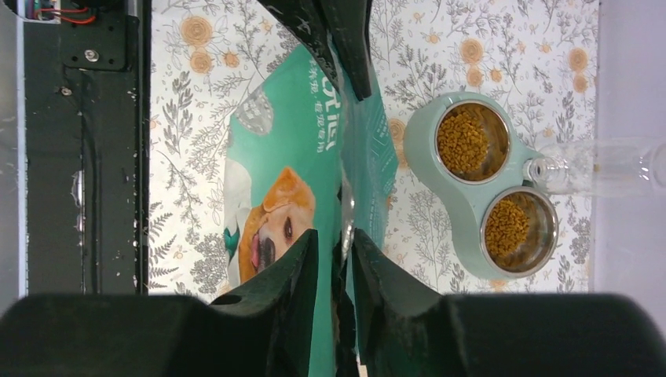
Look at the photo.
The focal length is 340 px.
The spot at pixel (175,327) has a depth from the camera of 1.2 inches.
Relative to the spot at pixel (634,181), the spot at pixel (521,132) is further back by 8.0 inches.
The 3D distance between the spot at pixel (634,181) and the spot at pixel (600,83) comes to 13.4 inches.
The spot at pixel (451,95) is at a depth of 18.9 inches.
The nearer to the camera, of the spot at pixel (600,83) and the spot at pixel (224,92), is the spot at pixel (224,92).
